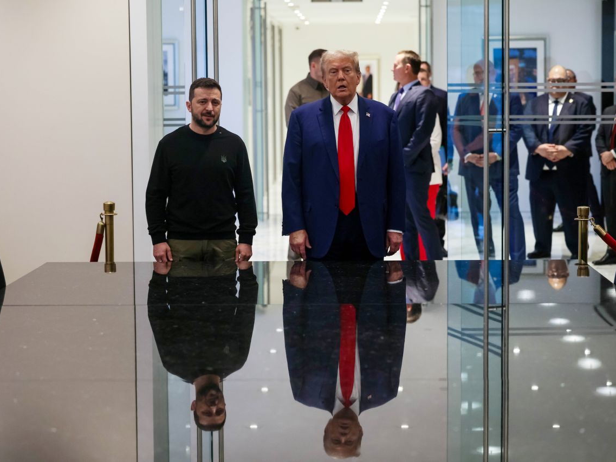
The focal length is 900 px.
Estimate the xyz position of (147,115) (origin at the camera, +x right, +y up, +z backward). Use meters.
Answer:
(-1.06, 0.77, -5.98)

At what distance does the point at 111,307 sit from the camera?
7.45ft

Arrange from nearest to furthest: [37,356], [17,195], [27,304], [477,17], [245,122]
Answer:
[37,356] < [27,304] < [477,17] < [17,195] < [245,122]

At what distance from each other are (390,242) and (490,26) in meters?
1.00

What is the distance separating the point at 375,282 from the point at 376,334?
0.73 metres

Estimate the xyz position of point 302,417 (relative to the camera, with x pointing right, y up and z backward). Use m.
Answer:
(-0.01, -0.29, -1.39)

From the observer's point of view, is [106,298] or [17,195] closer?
[106,298]

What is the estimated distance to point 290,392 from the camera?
152cm

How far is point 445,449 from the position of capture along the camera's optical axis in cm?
129

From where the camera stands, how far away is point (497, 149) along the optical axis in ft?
11.8

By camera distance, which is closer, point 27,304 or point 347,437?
point 347,437

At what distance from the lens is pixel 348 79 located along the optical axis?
3740mm

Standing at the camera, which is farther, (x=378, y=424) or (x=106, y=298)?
(x=106, y=298)

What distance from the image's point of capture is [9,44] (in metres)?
5.99

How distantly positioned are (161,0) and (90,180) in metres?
1.28

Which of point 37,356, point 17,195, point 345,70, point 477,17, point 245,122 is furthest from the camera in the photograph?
point 245,122

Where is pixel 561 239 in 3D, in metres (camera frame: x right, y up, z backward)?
(1.87, -0.06, -6.69)

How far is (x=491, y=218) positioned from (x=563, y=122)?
1451 millimetres

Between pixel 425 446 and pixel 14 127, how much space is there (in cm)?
531

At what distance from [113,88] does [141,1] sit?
1.94ft

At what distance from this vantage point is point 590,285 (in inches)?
102

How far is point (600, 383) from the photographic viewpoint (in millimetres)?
1583

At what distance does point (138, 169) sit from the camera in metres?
6.02
